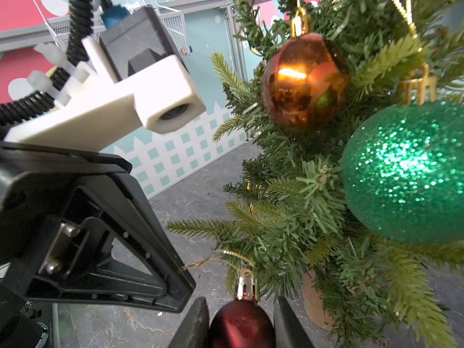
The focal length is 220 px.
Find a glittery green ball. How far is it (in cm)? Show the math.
Location: (425, 162)
Edge pixels: (421, 105), (431, 243)
Size in the image = sqrt((431 - 421)^2 + (243 - 105)^2) = 138 px
True size ≈ 5.0 cm
Depth = focal length * true size / size in the image = 220 * 5.0 / 138 = 8.0 cm
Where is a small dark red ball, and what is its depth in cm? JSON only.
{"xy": [242, 336], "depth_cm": 7.7}
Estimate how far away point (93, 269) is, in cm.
13.0
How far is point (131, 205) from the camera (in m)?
0.12
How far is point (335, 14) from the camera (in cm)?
12.7
